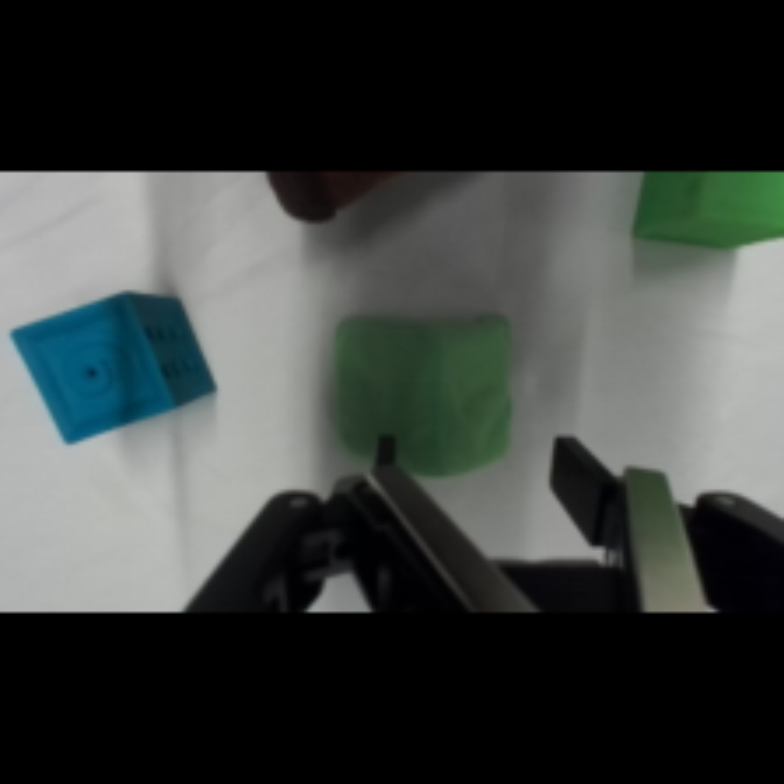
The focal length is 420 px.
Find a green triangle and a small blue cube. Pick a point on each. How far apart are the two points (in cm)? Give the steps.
Green triangle: pixel (425, 390), depth: about 21.3 cm
Small blue cube: pixel (110, 362), depth: about 19.6 cm
Gap across the image: about 14.8 cm
Depth gap = 21.3 - 19.6 = 1.7 cm
Distance = sqrt(gap across the image^2 + depth gap^2) = sqrt(14.8^2 + 1.7^2) = 14.9 cm
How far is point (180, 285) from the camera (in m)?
0.236
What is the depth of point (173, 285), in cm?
23.6
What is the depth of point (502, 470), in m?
0.265
